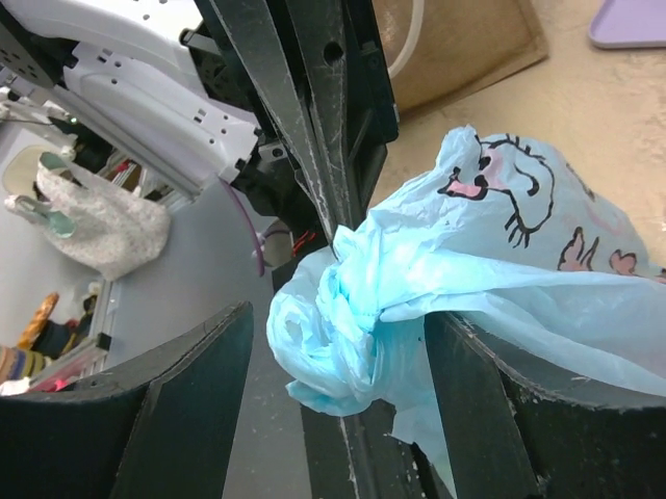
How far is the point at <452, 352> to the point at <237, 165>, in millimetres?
401 mm
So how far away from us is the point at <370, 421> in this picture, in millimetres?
398 mm
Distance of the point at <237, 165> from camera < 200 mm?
nope
